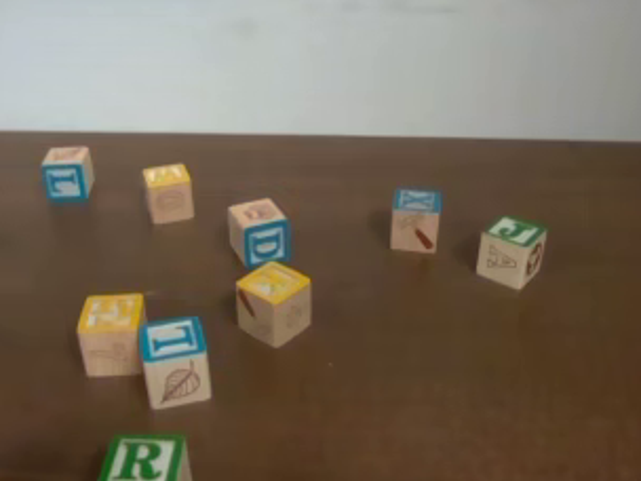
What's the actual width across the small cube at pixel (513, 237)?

3.6 cm

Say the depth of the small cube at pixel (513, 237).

41.3 cm

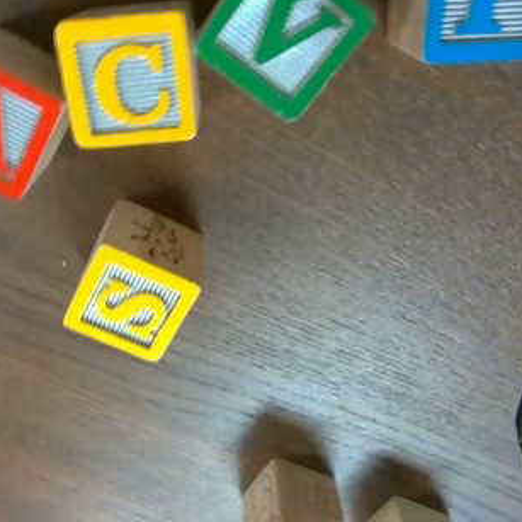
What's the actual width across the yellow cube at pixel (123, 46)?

3.0 cm

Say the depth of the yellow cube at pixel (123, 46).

12.5 cm

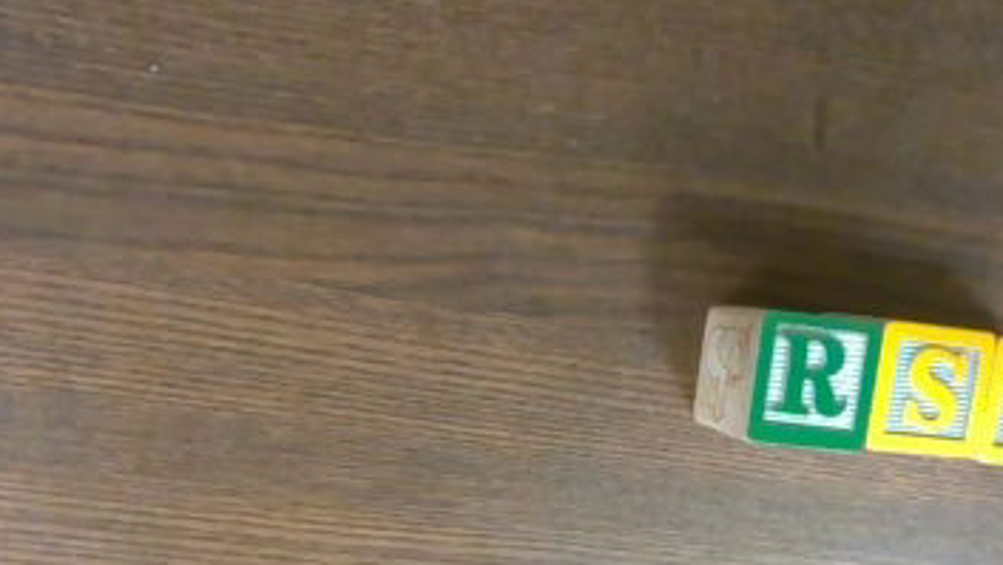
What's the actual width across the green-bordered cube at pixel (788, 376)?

3.9 cm

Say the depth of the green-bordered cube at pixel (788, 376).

20.5 cm

